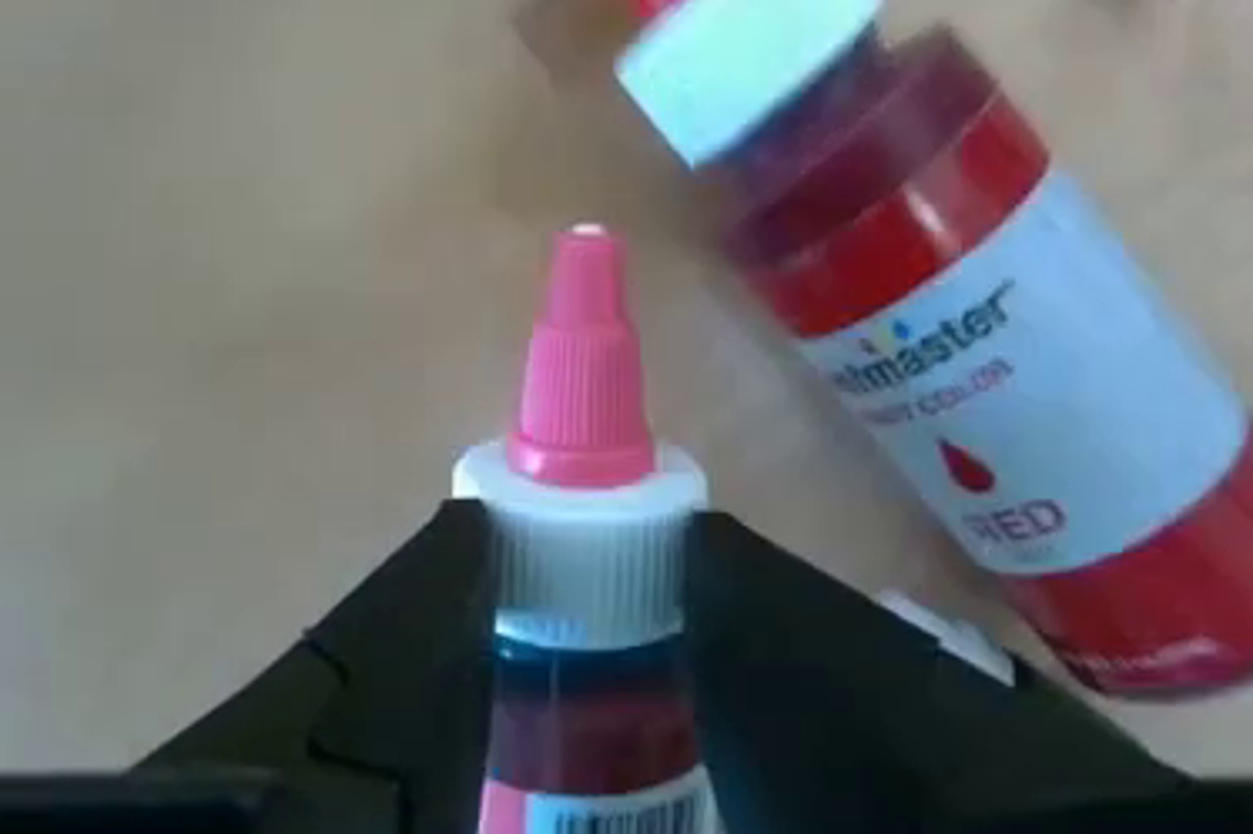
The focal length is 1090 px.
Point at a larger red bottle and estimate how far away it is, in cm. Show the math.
Pixel: (922, 246)
Endpoints: (796, 332), (1039, 143)
Span in pixels = √((1039 - 796)² + (332 - 143)²) = 308 px
Physical span ≈ 3.1 cm
Depth = focal length · physical span / span in pixels = 1090 · 3.1 / 308 = 11.0 cm
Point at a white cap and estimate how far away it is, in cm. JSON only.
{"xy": [735, 48], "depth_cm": 11.1}
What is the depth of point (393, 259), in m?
0.142
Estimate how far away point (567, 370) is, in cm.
10.7
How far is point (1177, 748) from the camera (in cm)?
15.1
